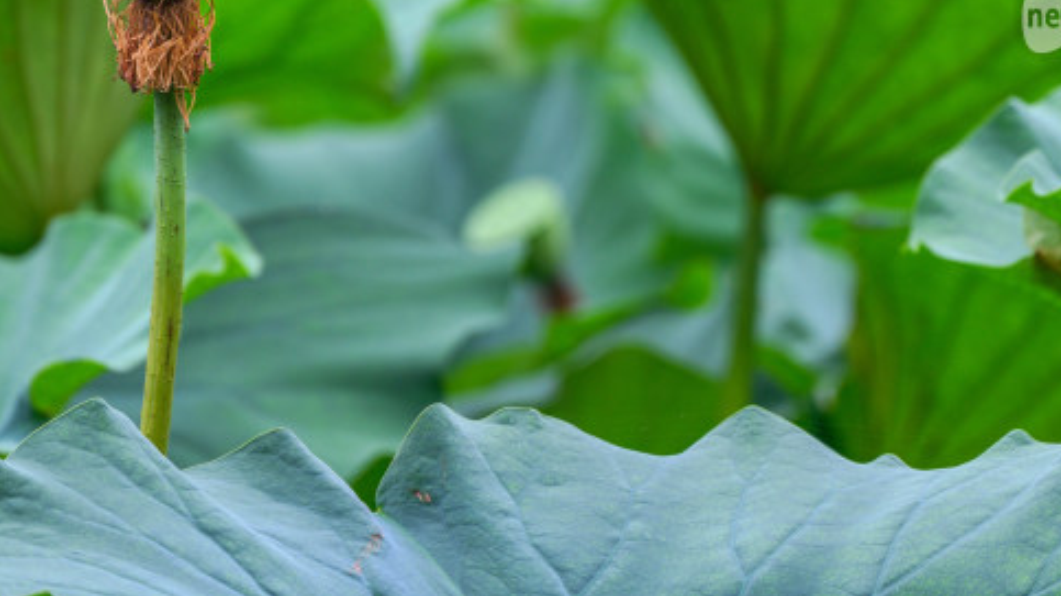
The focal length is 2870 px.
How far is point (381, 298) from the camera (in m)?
1.948
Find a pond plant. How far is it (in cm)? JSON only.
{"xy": [161, 29], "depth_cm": 128.9}
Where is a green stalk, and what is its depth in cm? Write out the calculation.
Position in the image: (165, 271)
Opposite edges: (157, 447), (170, 91)
Size in pixels = sqrt((170 - 157)**2 + (447 - 91)**2) = 356 px
Real size ~ 16.4 cm
Distance from the camera = focal length * real size / size in pixels = 2870 * 16.4 / 356 = 132.2 cm
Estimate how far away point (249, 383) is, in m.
1.836
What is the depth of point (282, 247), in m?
1.943
